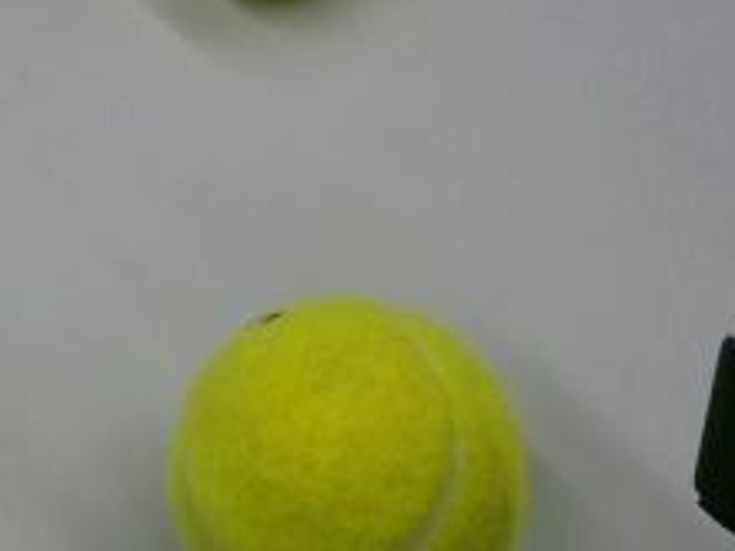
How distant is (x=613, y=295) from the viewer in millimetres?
210

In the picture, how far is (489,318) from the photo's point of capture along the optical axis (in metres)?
0.20

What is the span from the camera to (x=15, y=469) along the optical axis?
0.537 feet

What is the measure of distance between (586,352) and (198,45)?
0.541ft

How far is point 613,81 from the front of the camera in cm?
26.1

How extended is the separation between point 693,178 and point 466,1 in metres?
0.10

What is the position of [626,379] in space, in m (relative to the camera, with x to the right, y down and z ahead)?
(0.066, 0.027, 0.195)

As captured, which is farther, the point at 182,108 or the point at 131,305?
the point at 182,108

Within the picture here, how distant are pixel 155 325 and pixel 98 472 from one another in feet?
0.14

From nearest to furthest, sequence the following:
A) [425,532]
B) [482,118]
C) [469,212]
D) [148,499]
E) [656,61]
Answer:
[425,532] < [148,499] < [469,212] < [482,118] < [656,61]

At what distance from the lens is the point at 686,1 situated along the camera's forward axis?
290 mm

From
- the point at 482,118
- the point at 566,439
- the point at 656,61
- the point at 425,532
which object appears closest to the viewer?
the point at 425,532

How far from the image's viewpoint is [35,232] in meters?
0.20

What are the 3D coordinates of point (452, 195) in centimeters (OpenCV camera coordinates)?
(2.5, -2.4, 22.6)

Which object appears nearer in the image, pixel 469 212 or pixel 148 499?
pixel 148 499

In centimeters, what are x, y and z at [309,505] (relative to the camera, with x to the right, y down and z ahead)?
(-0.9, 3.4, 10.4)

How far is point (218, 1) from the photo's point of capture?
0.883ft

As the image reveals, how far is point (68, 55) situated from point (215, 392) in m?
0.18

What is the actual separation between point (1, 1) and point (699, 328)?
259mm

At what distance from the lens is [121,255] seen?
20.2 centimetres

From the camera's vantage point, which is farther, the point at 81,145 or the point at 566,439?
the point at 81,145

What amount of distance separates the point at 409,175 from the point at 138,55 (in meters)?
0.10

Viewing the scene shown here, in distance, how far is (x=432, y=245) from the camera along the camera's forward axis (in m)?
0.21
